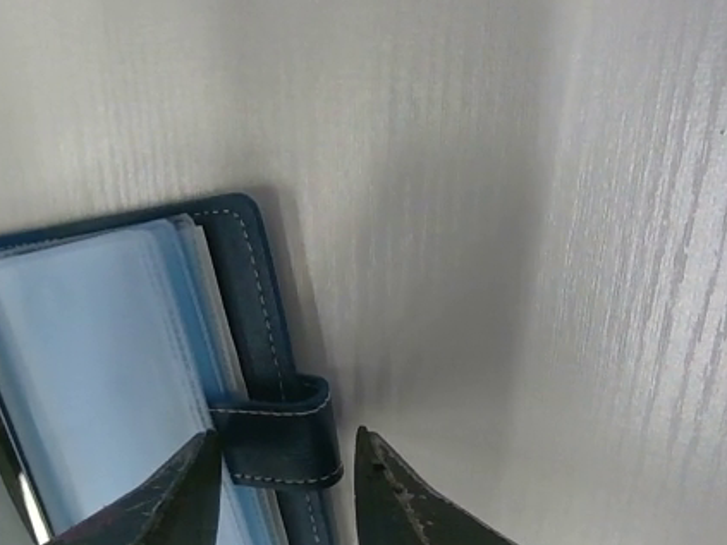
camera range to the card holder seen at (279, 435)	5.9in.
